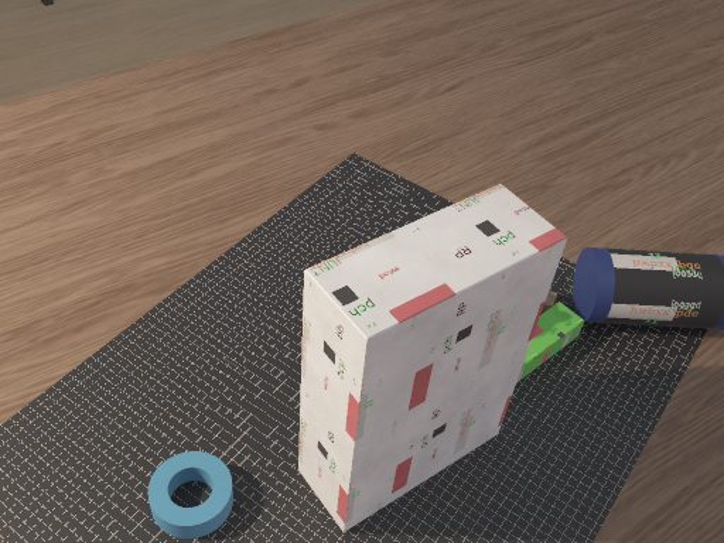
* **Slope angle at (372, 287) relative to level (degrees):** 0
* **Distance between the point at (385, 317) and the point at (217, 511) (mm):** 224
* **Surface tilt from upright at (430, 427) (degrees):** 0
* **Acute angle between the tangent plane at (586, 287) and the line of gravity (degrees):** 0
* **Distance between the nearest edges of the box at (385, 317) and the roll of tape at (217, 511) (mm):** 51
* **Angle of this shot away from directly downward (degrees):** 45
